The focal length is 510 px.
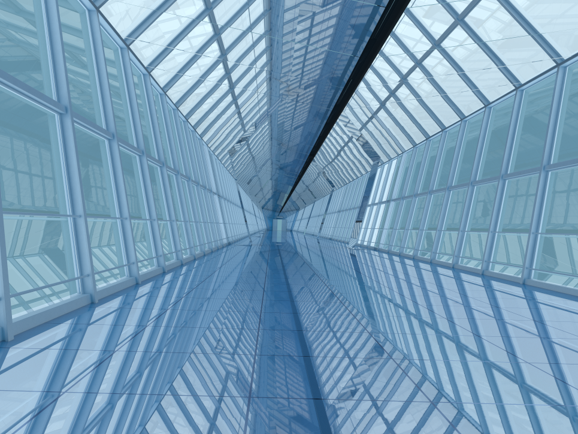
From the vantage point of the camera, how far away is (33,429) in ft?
8.70

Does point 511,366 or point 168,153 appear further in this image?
point 168,153

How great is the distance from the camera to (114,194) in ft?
170

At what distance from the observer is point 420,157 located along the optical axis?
37.5 m

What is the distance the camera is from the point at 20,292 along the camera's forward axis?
15.3 ft

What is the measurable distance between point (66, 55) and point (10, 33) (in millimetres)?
7085

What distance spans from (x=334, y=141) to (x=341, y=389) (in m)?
13.9

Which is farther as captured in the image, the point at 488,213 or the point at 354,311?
the point at 488,213

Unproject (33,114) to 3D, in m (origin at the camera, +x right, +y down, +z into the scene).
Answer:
(-16.17, -6.27, 31.76)

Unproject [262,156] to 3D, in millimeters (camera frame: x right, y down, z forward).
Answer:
(-1218, -2716, 23720)

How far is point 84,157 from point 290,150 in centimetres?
1295

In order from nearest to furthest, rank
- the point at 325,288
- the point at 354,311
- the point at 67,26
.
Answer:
the point at 354,311, the point at 325,288, the point at 67,26

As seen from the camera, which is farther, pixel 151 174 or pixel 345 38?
pixel 151 174

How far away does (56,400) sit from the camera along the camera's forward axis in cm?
304

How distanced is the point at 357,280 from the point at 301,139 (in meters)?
7.82

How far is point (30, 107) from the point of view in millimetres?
32187

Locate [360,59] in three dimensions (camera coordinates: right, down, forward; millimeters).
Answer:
(1233, -2607, 8294)

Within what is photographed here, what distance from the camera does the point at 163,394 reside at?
10.5 ft

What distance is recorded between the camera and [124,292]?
7326 millimetres

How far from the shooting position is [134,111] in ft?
34.0

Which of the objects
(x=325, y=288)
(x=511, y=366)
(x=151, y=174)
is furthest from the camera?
(x=151, y=174)

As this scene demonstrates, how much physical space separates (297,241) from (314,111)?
2272 cm

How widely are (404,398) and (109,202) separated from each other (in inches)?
885
